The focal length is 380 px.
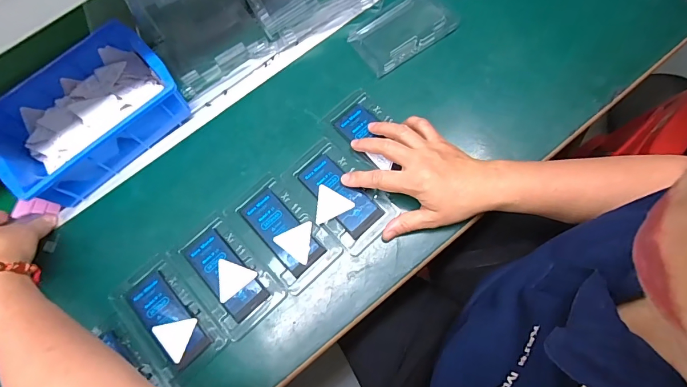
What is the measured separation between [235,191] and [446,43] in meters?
0.321

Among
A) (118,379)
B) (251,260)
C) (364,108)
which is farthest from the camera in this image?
(364,108)

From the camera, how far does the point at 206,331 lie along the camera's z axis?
1.332 feet

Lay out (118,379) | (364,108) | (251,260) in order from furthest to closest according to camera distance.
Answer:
(364,108) > (251,260) > (118,379)

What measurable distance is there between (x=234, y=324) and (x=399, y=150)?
0.255 meters

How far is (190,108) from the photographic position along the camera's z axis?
486 millimetres

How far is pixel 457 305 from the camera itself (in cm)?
54.8

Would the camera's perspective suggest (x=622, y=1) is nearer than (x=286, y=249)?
No

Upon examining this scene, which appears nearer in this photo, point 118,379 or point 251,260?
point 118,379

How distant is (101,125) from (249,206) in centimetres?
20.2

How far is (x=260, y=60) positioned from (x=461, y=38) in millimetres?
261

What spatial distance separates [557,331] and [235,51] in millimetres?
448

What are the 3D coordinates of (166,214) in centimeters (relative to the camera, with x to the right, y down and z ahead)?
(-20.2, 2.5, 44.0)

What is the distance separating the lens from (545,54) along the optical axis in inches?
19.26

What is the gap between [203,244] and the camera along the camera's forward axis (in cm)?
43.0

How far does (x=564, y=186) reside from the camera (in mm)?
390

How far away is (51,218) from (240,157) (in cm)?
22.9

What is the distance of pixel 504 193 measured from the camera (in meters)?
0.392

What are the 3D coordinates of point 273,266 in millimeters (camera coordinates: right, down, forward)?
(-77, 80, 422)

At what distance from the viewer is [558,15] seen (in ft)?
1.659

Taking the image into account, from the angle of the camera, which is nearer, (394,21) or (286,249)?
(286,249)

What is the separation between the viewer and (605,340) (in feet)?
0.607

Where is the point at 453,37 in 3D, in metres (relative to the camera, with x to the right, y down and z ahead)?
(0.141, -0.199, 0.491)
